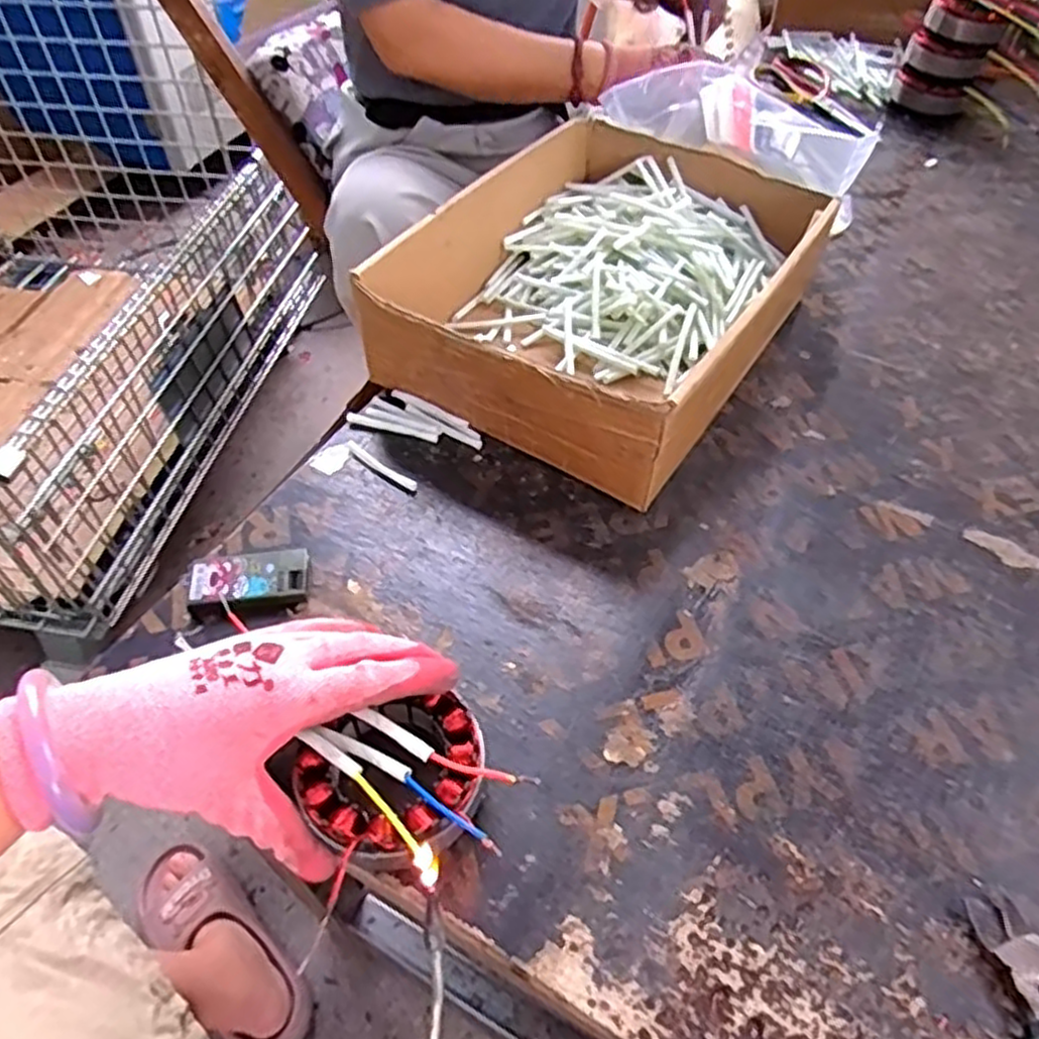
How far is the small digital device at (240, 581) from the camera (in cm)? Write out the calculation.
Edge pixels: (189, 582), (309, 575)
Real span ≈ 7.2 cm
Span in pixels = √((309 - 189)² + (582 - 575)²) = 120 px
Focal length ≈ 750 px
Depth = focal length · real span / span in pixels = 750 · 7.2 / 120 = 45.0 cm
